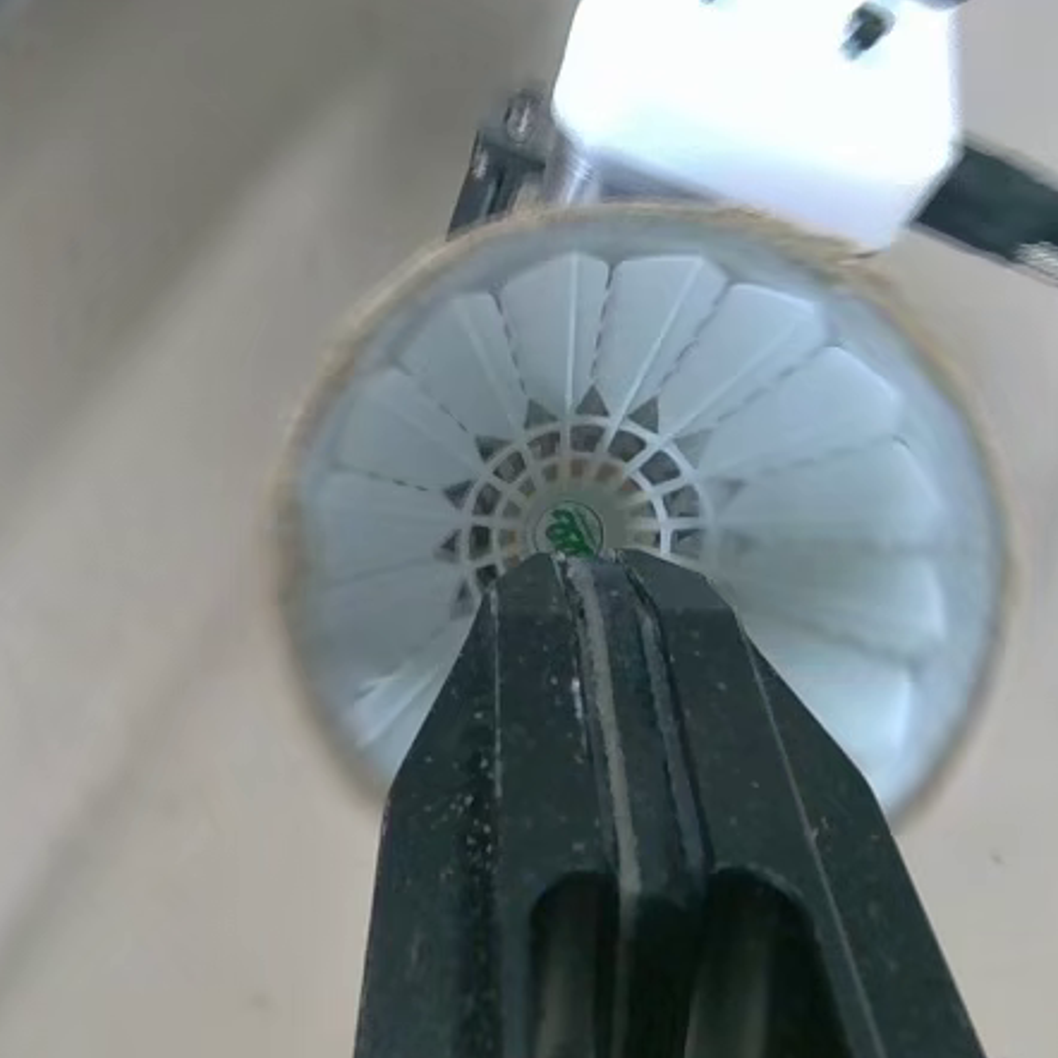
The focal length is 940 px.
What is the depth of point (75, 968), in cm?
19.0
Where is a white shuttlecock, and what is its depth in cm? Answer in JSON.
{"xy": [745, 429], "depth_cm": 11.4}
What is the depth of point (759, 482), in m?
0.12
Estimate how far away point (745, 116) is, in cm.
10.6
